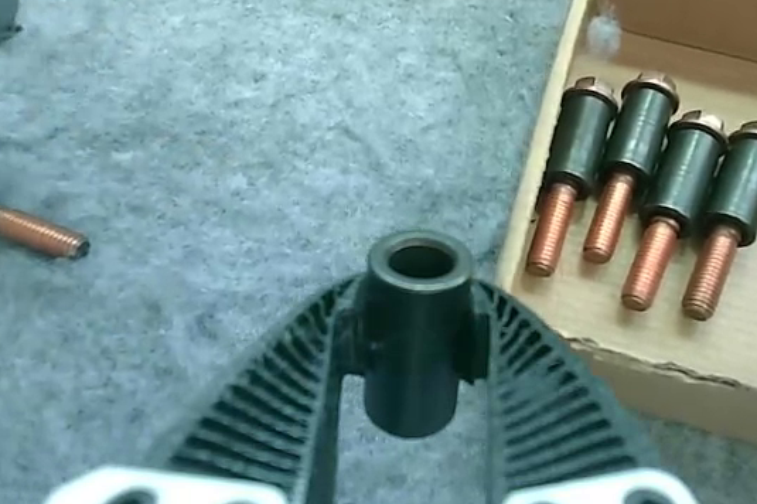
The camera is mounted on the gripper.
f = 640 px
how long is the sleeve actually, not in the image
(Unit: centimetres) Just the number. 4
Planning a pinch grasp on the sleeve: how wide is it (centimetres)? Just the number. 2
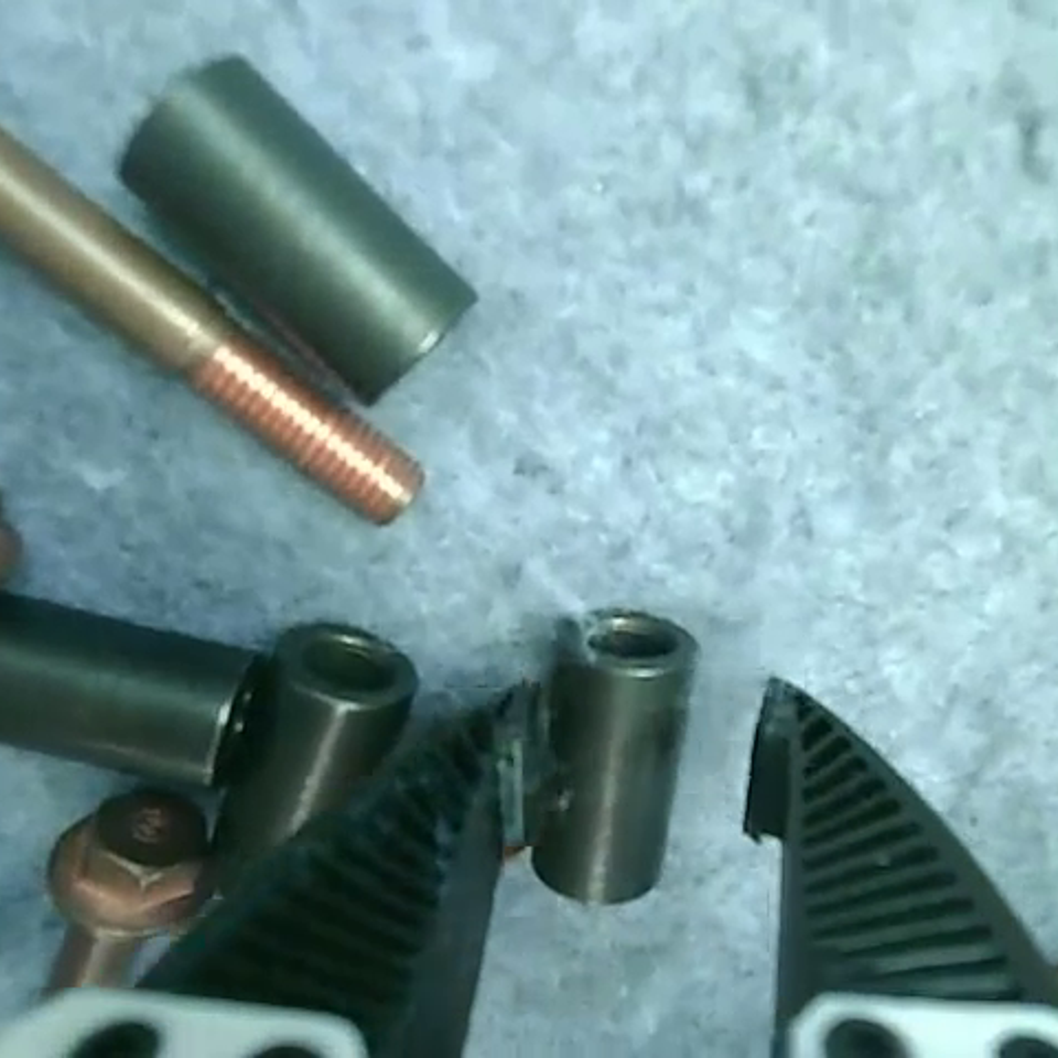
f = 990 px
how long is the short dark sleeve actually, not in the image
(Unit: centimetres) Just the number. 4
